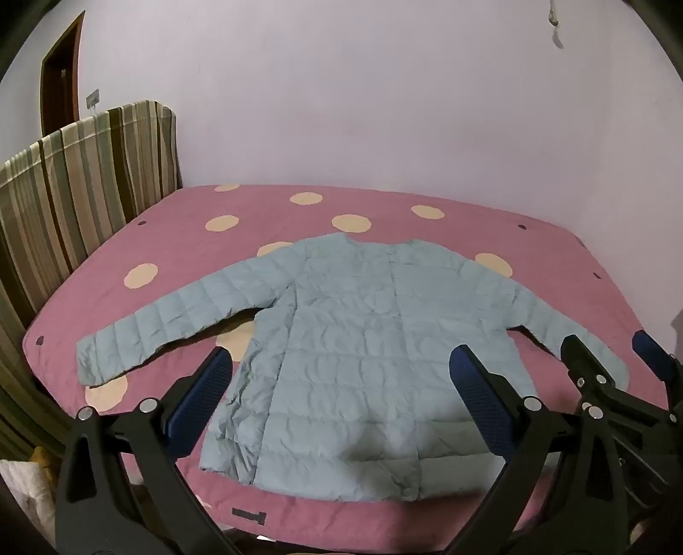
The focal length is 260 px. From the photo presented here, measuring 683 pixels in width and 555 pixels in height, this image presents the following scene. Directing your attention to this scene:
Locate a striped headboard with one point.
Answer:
(77,197)

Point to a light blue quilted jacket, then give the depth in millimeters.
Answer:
(354,341), 384 millimeters

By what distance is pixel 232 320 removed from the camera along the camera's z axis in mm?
431

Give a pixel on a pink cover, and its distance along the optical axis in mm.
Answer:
(179, 238), 656 mm

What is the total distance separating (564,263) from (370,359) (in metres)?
0.771

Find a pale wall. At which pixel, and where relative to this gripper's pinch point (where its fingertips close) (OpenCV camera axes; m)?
[363, 106], offset (0.075, -0.625, 0.651)

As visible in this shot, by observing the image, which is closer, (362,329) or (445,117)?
(362,329)

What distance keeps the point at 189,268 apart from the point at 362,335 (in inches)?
17.17

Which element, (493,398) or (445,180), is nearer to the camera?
(493,398)

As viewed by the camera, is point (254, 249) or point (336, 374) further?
point (254, 249)

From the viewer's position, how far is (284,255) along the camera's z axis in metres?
0.566

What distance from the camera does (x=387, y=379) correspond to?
33.1 centimetres

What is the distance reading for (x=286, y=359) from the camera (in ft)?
1.155

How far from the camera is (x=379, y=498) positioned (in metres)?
0.201

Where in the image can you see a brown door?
(59, 81)

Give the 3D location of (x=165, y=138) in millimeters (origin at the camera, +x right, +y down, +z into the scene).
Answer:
(-792, -612, 858)

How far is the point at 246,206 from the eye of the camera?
2.693ft

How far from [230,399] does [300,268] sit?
12.08 inches

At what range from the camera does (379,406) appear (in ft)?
0.974

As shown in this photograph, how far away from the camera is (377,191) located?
92.5 cm

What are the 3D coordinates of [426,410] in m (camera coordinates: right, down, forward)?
(0.107, 0.171, 0.289)

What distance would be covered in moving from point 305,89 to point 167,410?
100.1 cm
